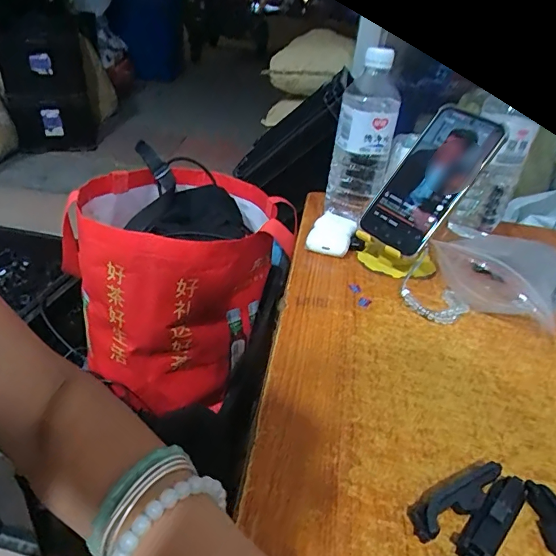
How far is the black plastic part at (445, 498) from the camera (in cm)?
26.6
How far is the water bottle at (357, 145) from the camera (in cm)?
53.8
